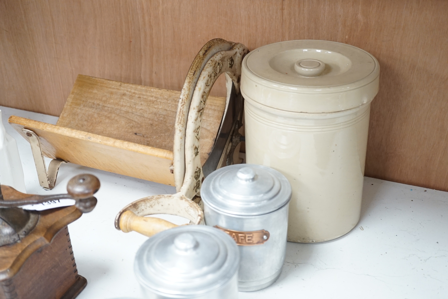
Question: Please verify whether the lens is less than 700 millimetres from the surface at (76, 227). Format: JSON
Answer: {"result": false}

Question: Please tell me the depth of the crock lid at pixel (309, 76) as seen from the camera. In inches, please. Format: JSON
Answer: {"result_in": 36.1}

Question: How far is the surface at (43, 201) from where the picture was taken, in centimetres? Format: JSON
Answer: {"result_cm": 79.3}

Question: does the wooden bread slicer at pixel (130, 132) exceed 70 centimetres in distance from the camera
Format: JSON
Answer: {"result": true}

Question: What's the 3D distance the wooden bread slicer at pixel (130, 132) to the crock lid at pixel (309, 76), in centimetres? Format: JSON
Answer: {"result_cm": 42.1}

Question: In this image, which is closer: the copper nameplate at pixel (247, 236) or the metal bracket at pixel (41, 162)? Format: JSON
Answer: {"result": "copper nameplate"}

